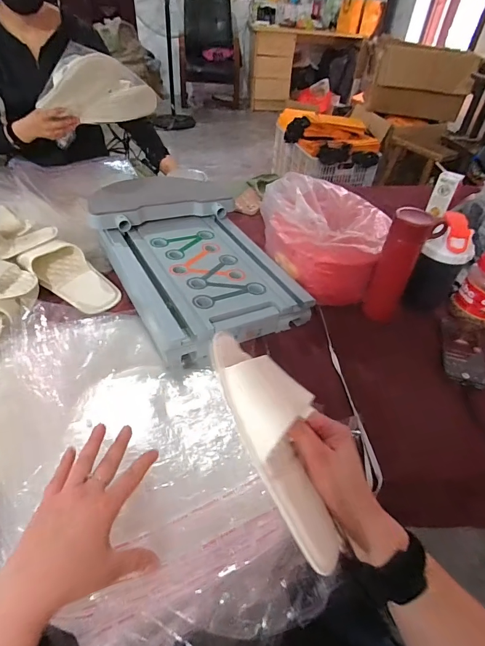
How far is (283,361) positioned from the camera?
70.7cm

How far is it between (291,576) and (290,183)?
69.9 centimetres

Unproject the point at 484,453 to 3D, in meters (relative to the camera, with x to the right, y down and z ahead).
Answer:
(0.367, 0.197, 0.560)

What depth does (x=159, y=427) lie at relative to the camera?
499 millimetres

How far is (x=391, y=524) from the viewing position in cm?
36.1

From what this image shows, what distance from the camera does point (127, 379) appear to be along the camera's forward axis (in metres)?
0.57

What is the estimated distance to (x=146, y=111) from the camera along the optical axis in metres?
1.10

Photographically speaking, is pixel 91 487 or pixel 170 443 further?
pixel 170 443

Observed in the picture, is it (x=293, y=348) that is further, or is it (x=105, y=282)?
(x=105, y=282)

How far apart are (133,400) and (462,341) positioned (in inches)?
25.65

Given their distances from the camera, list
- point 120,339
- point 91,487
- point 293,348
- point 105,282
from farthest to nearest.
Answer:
point 105,282 → point 293,348 → point 120,339 → point 91,487

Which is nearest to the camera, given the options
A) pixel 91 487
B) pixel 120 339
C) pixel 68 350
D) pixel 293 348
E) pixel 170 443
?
pixel 91 487

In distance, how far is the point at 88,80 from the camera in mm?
965

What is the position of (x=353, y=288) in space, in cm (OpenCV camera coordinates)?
(23.6, -7.4, 78.5)

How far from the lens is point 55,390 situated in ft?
1.68

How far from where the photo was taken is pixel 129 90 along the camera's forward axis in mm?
1025

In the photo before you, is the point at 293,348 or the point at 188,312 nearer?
the point at 188,312

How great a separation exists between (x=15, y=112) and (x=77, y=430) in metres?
1.26

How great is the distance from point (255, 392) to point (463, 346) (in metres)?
0.60

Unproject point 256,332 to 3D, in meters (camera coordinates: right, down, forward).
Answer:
(0.025, 0.017, 0.677)

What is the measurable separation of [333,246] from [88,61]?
780 millimetres

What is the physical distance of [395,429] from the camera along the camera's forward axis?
2.096 ft

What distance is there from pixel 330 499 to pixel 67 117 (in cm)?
120.9
